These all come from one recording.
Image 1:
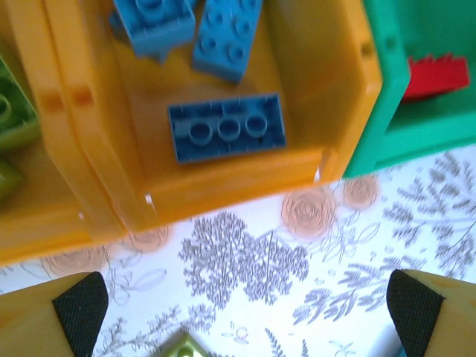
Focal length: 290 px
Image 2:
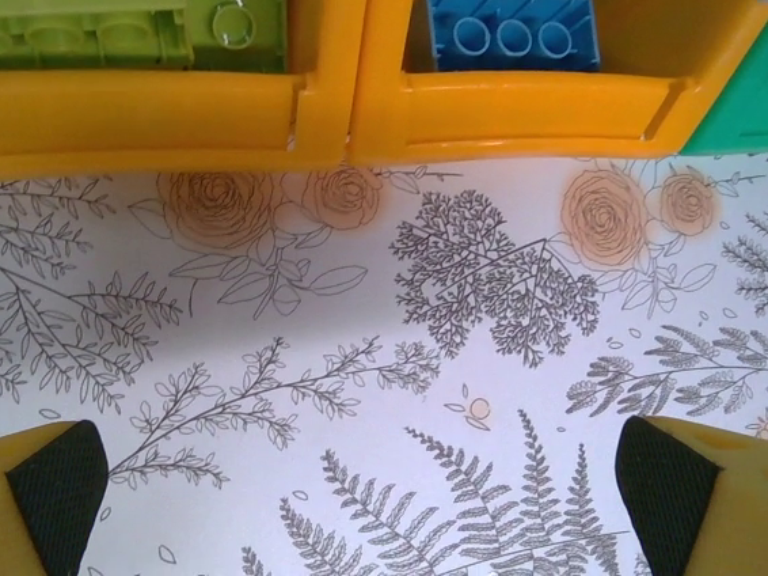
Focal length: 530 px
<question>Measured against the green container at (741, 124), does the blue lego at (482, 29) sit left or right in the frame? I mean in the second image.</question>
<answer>left</answer>
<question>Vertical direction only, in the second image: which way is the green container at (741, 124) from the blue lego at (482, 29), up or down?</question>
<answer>down</answer>
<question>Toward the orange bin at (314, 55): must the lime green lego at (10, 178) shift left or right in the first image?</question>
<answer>right</answer>
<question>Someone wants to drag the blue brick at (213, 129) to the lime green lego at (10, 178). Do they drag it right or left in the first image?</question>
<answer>left</answer>
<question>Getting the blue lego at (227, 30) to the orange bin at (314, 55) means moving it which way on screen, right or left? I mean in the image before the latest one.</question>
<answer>right</answer>
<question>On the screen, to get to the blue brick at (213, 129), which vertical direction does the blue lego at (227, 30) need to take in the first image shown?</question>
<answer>down</answer>
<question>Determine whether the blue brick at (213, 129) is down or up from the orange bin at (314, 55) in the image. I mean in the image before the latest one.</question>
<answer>down</answer>
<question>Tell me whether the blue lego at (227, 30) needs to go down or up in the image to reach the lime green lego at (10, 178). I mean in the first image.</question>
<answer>down</answer>
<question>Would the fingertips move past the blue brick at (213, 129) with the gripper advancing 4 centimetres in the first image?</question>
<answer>no</answer>
